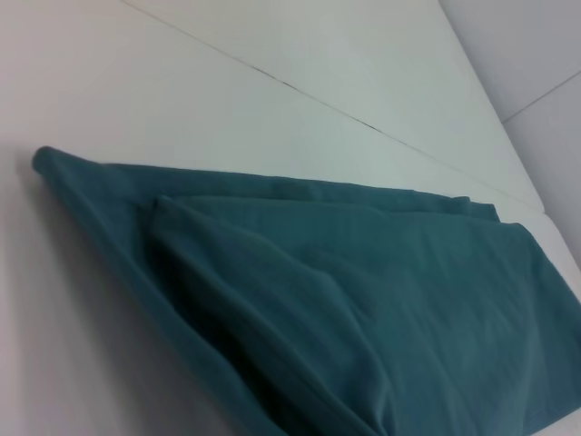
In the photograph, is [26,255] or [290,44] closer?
[26,255]

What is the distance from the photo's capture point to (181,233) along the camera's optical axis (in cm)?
25.2

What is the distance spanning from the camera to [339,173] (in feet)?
1.39

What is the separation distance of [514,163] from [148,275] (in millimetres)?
739

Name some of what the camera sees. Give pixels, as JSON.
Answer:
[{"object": "blue shirt", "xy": [345, 308]}]

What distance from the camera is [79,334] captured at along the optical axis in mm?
208

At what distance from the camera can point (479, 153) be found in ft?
2.42

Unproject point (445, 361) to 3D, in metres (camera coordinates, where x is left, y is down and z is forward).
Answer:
(-0.102, 0.089, 0.353)

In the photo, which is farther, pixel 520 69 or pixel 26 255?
pixel 520 69

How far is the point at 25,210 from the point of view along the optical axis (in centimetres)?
21.8

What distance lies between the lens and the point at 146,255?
0.793ft

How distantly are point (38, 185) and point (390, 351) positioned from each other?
20.5 cm

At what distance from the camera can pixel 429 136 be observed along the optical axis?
625 mm

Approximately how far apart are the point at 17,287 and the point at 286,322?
11.9 centimetres

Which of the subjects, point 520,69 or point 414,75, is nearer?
point 414,75

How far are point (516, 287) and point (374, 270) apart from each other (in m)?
0.20

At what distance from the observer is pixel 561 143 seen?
0.86 metres

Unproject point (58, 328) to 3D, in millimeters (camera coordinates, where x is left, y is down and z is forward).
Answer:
(82, 39, 203)
